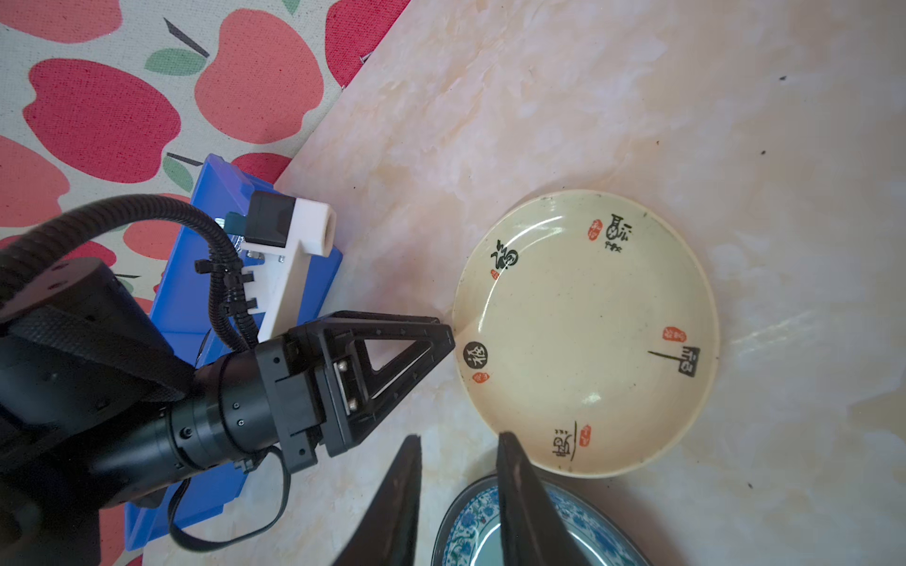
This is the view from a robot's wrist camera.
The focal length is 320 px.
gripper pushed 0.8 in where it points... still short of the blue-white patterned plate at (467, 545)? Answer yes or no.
yes
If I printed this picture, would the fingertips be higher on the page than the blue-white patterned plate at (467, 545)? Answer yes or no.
yes
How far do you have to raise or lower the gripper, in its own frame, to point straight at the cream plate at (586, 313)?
down: 2.1 cm
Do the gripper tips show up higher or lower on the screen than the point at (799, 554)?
higher
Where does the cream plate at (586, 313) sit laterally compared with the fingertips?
right: 8.0 cm
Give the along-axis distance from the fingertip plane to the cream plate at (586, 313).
9.8 cm
